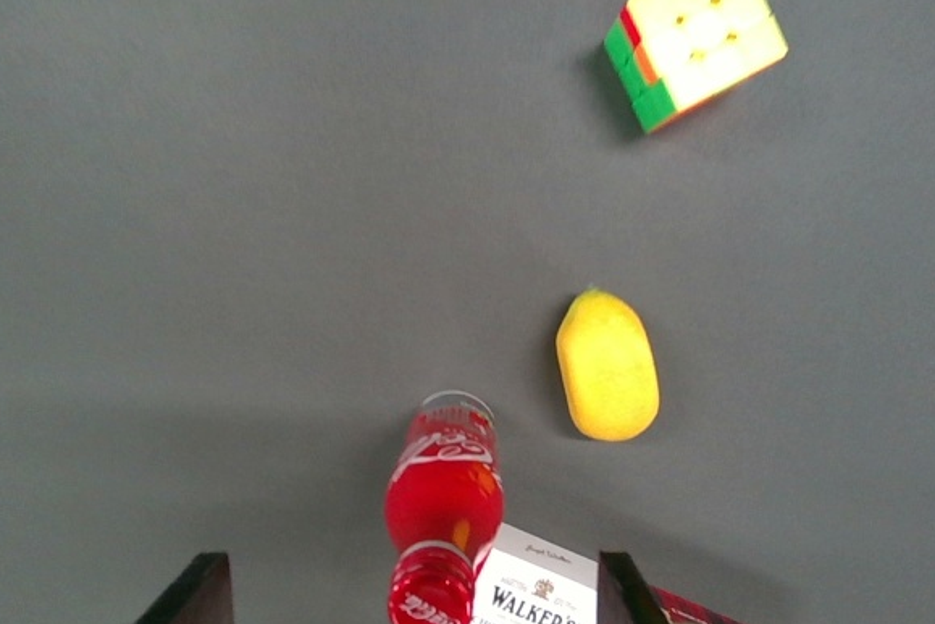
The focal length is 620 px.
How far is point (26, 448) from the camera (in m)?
0.386
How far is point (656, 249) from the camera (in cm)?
35.6
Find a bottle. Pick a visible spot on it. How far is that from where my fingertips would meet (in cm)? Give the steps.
Where the fingertips would meet: pixel (407, 563), depth ~ 15.5 cm
Bottle: pixel (444, 495), depth ~ 24.4 cm
Forward = object depth - fingertip depth = 24.4 - 15.5 = 8.9 cm
Right of the fingertips ~ 0.9 cm
Down from the fingertips ~ 0.4 cm
Distance = sqrt(forward**2 + right**2 + down**2) = sqrt(8.9**2 + 0.9**2 + 0.4**2) = 9.0 cm
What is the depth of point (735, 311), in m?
0.361
